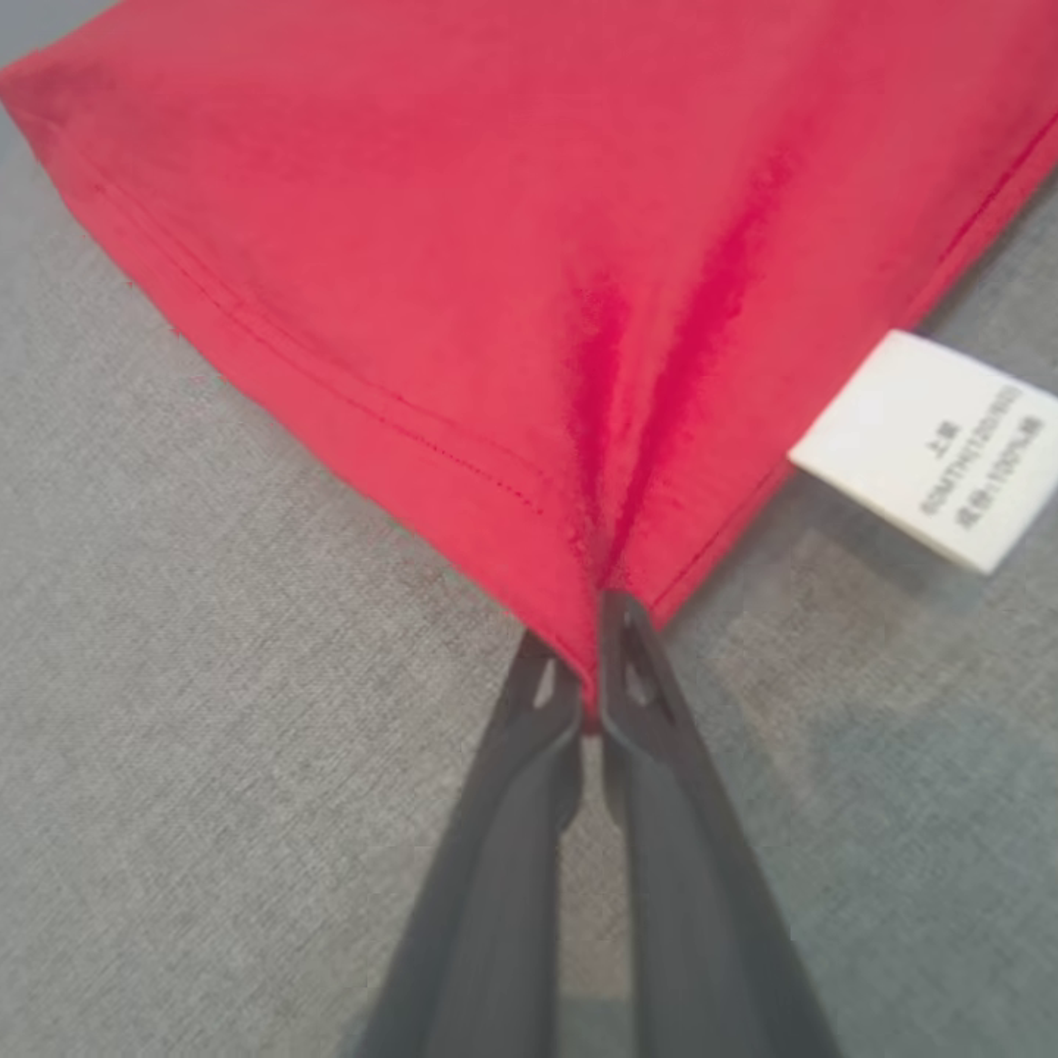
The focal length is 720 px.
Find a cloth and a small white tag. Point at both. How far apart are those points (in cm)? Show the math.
Cloth: pixel (540, 237), depth ≈ 15.2 cm
Small white tag: pixel (938, 443), depth ≈ 10.0 cm
Offset across the image ≈ 8.0 cm
Depth offset = 15.2 - 10.0 = 5.2 cm
Straight-line distance = √(offset across the image² + depth offset²) = √(8.0² + 5.2²) = 9.5 cm
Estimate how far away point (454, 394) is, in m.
0.144
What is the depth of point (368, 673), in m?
0.145
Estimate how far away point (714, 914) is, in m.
0.060
